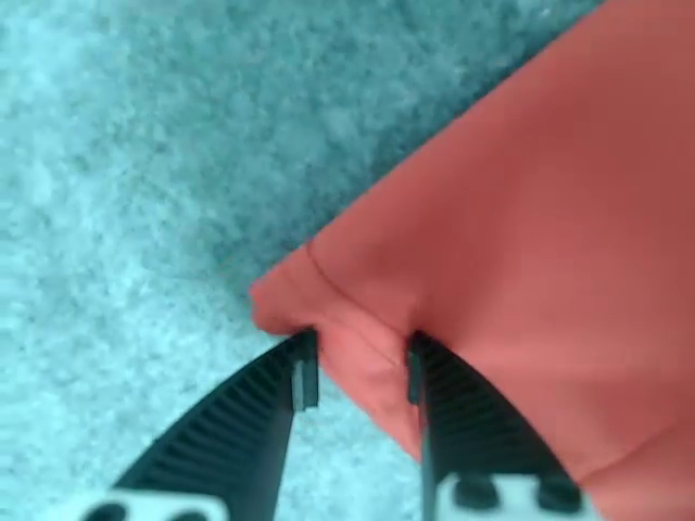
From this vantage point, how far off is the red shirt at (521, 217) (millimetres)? ~108mm.
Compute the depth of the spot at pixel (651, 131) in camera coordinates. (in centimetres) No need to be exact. ~10cm.
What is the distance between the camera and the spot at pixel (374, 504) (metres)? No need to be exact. ~0.15m.
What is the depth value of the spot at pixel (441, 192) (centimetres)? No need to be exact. ~11cm.
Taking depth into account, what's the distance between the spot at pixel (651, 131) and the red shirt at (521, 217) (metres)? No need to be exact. ~0.03m.
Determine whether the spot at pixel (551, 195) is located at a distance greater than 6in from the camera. No.
